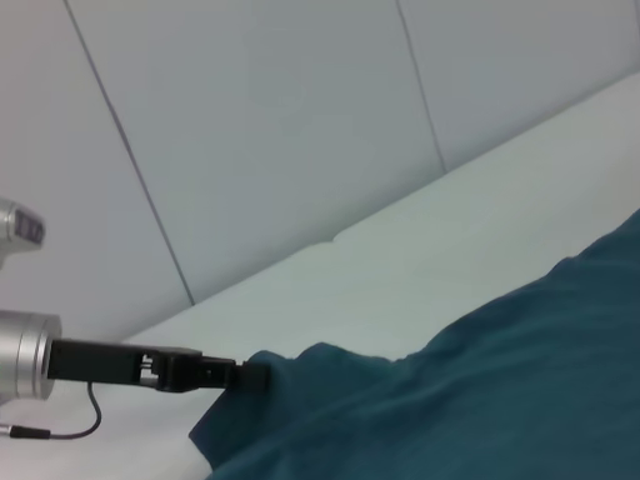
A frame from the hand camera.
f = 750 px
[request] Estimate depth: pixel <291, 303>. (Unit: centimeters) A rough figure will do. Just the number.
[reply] 79
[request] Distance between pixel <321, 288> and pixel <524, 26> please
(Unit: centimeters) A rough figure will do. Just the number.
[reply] 53
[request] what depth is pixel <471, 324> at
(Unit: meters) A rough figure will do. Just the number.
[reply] 0.61
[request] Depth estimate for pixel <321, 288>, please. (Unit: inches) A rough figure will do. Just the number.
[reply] 31
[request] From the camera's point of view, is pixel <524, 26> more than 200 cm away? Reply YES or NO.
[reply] NO
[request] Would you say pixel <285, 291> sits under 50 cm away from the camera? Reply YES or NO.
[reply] NO
